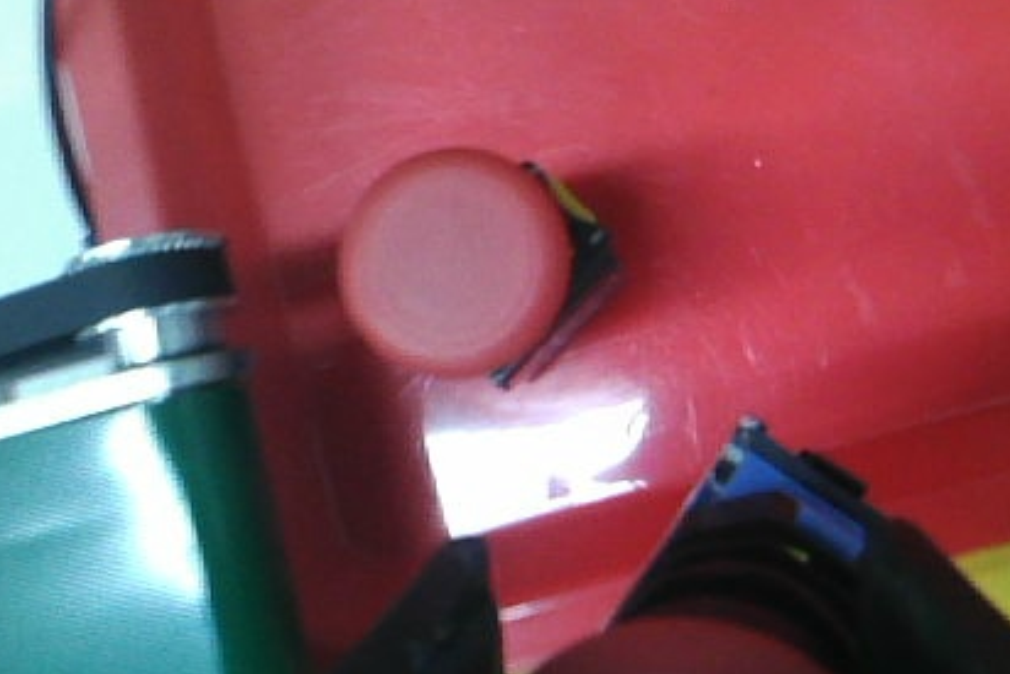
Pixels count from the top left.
* **the red button at pixel <457, 253> grip opening:** 0.038m.
* **deeper of the red tray at pixel <996, 87> and the red button at pixel <457, 253>:** The red tray.
